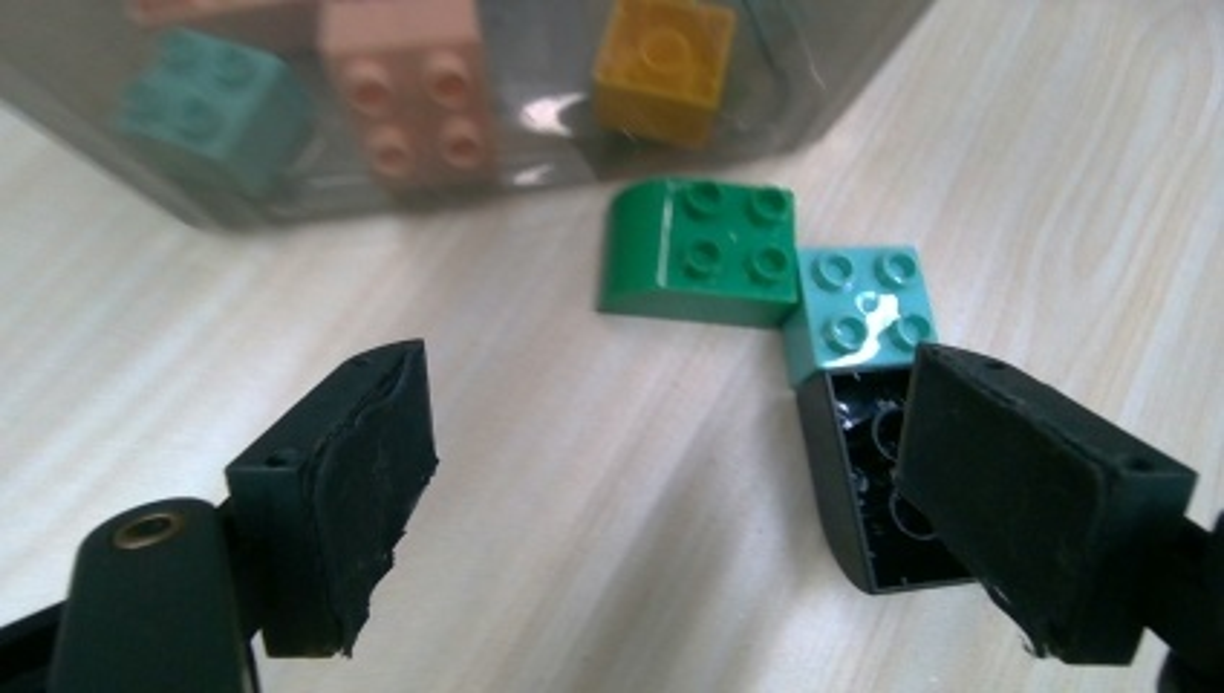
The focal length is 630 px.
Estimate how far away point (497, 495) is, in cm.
15.1
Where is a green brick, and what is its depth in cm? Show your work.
Pixel: (700, 255)
Edge pixels: (606, 241), (796, 260)
Apparent span = sqrt((796 - 606)^2 + (260 - 241)^2) = 191 px
Actual span: about 4.9 cm
Distance from the camera = focal length * actual span / apparent span = 630 * 4.9 / 191 = 16.2 cm
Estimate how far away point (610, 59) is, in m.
0.127
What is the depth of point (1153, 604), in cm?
6.4
